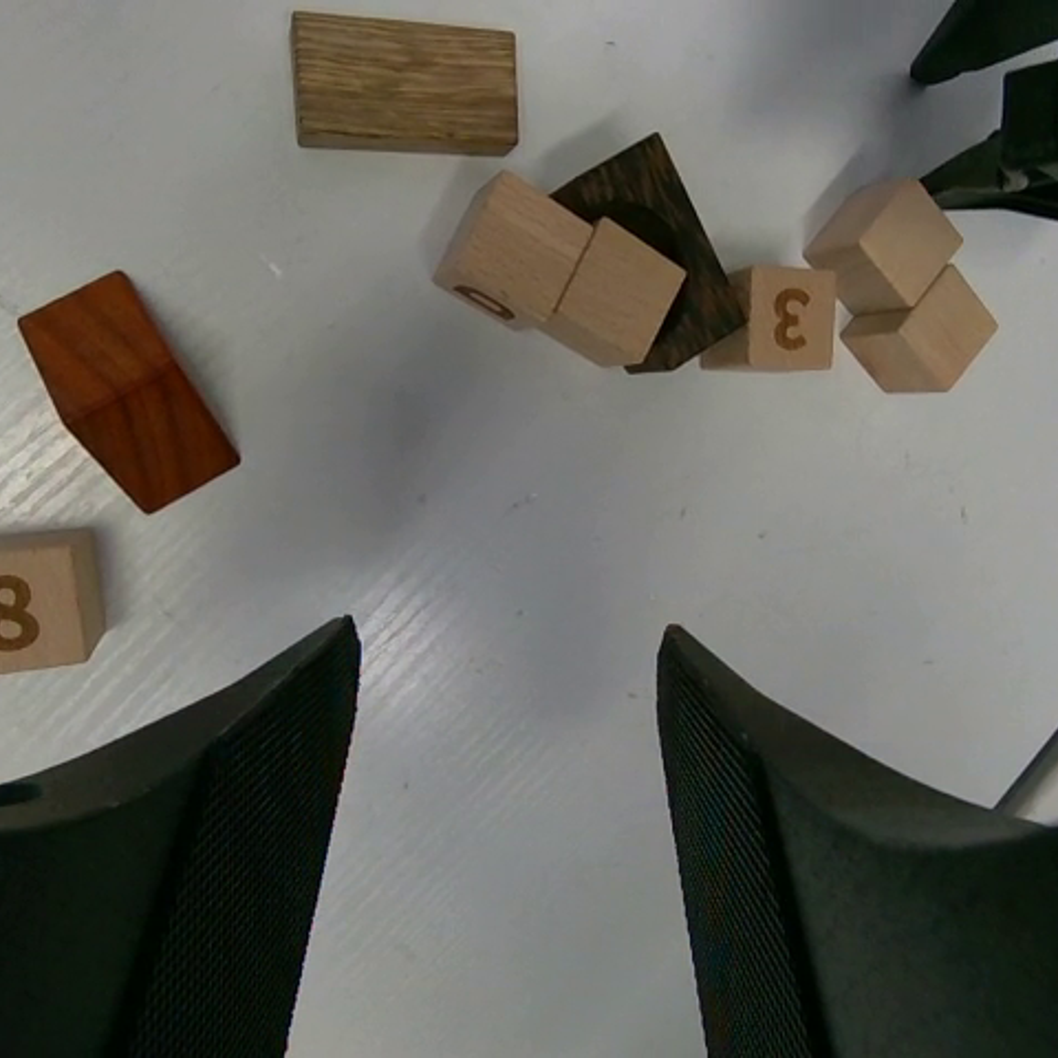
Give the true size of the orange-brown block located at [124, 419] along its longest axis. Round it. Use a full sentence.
From one end to the other, the orange-brown block located at [124, 419] is roughly 6 centimetres.
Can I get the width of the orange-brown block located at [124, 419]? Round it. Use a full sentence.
The physical width of the orange-brown block located at [124, 419] comes out to 3 centimetres.
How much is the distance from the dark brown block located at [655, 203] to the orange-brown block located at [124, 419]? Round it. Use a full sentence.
The dark brown block located at [655, 203] and the orange-brown block located at [124, 419] sit about 15 centimetres from each other.
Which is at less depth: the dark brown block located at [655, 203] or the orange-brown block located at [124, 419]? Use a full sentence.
Comparing how far the dark brown block located at [655, 203] and the orange-brown block located at [124, 419] are from the camera, the nearer is the orange-brown block.
